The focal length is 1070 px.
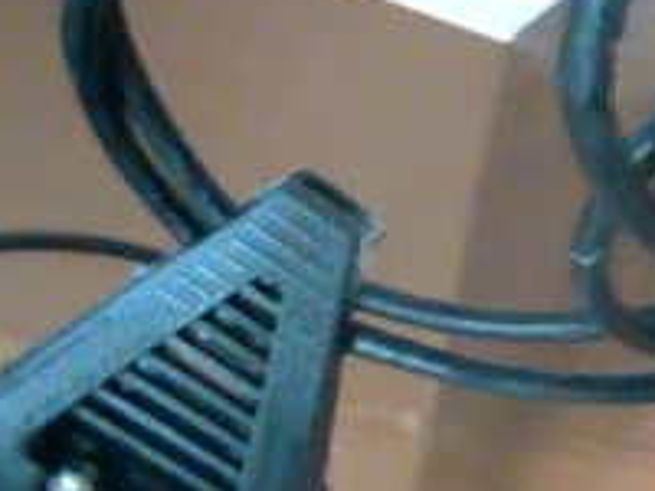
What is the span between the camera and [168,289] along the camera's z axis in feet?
0.604

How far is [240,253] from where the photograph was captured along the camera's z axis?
7.16 inches

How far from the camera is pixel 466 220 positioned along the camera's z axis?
1.100 m

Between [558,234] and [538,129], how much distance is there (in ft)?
0.484

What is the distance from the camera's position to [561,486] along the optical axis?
73.7cm

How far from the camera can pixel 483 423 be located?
36.41 inches

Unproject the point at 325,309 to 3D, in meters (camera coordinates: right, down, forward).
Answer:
(0.001, 0.011, 0.181)

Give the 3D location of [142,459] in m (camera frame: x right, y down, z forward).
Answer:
(-0.030, 0.037, 0.191)

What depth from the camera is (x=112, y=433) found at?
0.626 ft

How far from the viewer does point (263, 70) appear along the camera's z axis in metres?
1.075

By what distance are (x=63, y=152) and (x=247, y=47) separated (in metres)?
0.196

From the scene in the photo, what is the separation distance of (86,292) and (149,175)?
33.55 inches

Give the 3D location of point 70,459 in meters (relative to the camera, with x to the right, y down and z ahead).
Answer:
(-0.042, 0.037, 0.191)

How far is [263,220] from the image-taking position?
181 millimetres

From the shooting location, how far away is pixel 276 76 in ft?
3.534
